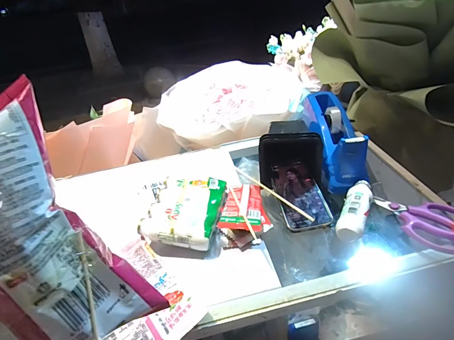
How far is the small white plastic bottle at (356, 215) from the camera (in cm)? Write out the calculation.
Endpoints: (365, 180), (344, 242)
Real size ≈ 10.0 cm
Size in the image = √((365 − 344)² + (242 − 180)²) = 65 px
Focal length ≈ 290 px
Depth = focal length × real size ÷ size in the image = 290 × 10.0 ÷ 65 = 44.6 cm
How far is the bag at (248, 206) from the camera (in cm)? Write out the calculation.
Endpoints: (216, 225), (272, 226)
Real size ≈ 9.2 cm
Size in the image = √((272 − 216)² + (226 − 225)²) = 56 px
Depth = focal length × real size ÷ size in the image = 290 × 9.2 ÷ 56 = 47.6 cm
